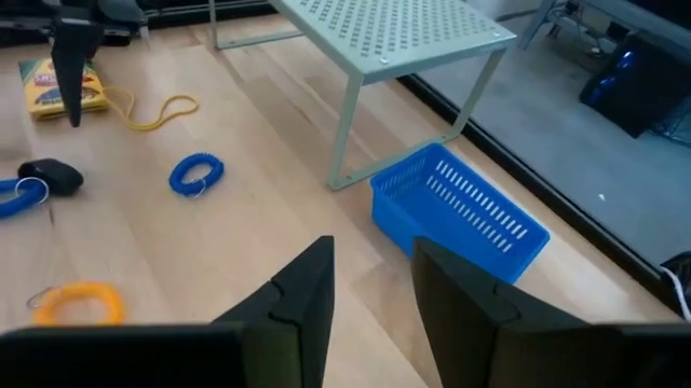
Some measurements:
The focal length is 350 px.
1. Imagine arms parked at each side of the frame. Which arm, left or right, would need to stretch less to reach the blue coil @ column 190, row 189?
left
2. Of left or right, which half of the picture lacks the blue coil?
right
